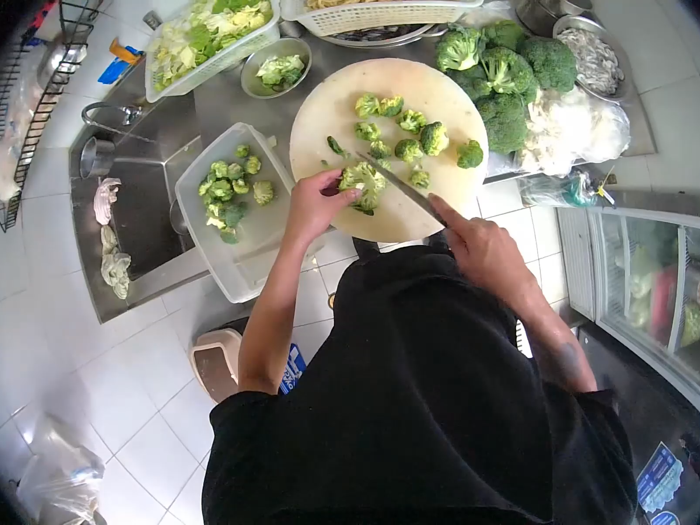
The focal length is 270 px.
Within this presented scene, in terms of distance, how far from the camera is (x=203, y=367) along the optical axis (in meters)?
0.98

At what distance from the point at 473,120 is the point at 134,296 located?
1.14 meters

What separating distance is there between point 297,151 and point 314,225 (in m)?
0.19

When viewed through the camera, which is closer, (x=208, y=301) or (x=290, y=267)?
(x=290, y=267)

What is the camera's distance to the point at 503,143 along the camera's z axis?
43.9cm

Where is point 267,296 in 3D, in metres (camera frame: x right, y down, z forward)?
(-0.115, 0.047, 0.362)

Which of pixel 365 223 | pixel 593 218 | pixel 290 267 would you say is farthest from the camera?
pixel 593 218

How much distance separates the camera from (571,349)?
25.8cm

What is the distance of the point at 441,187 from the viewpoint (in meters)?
1.30

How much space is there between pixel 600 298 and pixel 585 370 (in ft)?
3.84

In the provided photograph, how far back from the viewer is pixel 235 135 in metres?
0.56

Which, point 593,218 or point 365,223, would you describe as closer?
point 365,223

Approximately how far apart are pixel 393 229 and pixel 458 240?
0.16 m

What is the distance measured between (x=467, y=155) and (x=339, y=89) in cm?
26.8

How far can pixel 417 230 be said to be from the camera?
0.47 meters

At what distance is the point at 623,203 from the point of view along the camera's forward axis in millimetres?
487

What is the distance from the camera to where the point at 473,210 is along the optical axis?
4.305 feet

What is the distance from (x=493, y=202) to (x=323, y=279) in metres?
0.99

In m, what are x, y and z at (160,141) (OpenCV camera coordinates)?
(-0.886, -0.566, 0.935)

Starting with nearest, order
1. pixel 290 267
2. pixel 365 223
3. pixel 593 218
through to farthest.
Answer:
1. pixel 290 267
2. pixel 365 223
3. pixel 593 218

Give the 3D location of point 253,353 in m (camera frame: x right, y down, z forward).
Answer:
(-0.140, 0.131, 0.359)

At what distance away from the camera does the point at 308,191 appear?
378 mm
